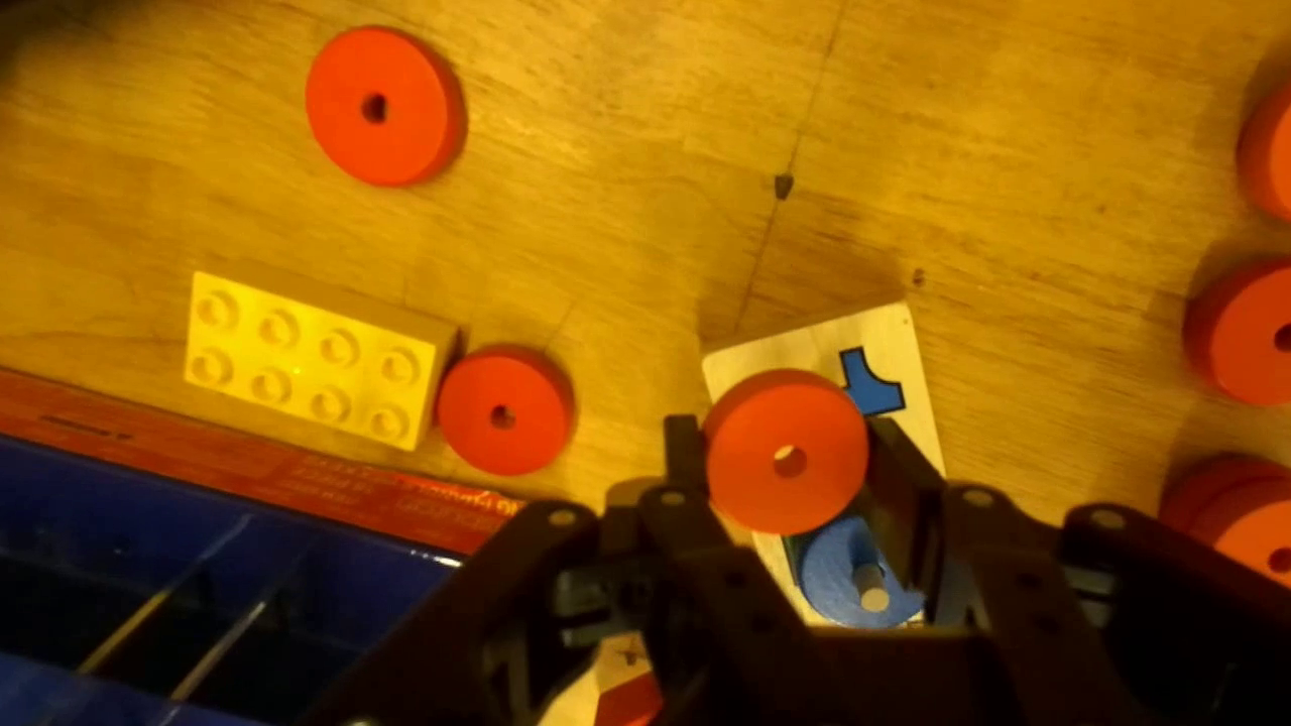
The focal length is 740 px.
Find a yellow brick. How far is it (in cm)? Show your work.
Location: (307, 349)
Edge pixels: (189, 313), (436, 389)
Apparent size = √((436 − 189)² + (389 − 313)²) = 258 px
Real size ≈ 6.3 cm
Depth = focal length × real size / apparent size = 740 × 6.3 / 258 = 18.1 cm
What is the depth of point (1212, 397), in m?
0.19
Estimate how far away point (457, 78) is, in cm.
18.4
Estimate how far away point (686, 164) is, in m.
0.19
